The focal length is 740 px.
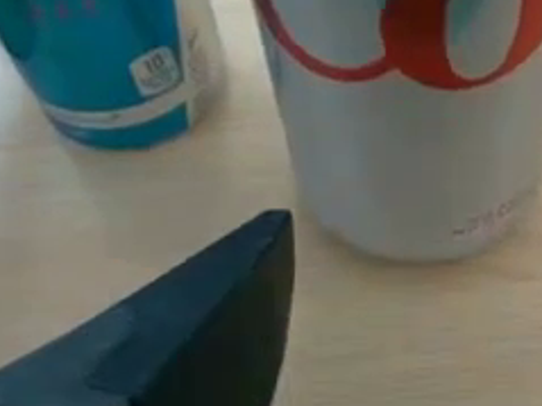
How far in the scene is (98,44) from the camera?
0.178m

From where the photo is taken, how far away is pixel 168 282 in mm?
86

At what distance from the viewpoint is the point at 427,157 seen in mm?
145

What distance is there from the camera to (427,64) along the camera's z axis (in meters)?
0.122

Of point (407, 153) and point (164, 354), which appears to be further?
point (407, 153)

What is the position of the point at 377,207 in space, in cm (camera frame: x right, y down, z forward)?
(2.4, 0.1, 16.6)

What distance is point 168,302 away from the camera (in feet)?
0.261

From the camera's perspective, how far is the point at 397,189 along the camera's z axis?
6.18 inches

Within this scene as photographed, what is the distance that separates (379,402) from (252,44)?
117 mm

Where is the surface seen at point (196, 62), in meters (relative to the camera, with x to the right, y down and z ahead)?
(-0.019, -0.037, 0.199)

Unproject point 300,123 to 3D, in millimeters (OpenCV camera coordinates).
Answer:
(7, -17, 157)

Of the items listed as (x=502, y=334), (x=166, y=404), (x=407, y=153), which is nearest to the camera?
(x=166, y=404)

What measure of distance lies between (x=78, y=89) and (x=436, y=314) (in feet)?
0.338

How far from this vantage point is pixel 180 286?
0.274 feet

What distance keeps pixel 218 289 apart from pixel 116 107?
12.4 cm

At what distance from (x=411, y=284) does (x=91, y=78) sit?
0.092 metres

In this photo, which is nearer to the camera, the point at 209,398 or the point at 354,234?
the point at 209,398

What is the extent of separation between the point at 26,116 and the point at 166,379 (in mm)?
182

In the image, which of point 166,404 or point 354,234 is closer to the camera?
point 166,404

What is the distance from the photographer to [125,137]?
208mm

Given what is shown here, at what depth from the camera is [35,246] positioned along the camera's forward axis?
0.211m

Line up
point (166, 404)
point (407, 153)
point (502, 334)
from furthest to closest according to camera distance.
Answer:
point (502, 334) → point (407, 153) → point (166, 404)

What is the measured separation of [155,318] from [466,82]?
2.93 inches
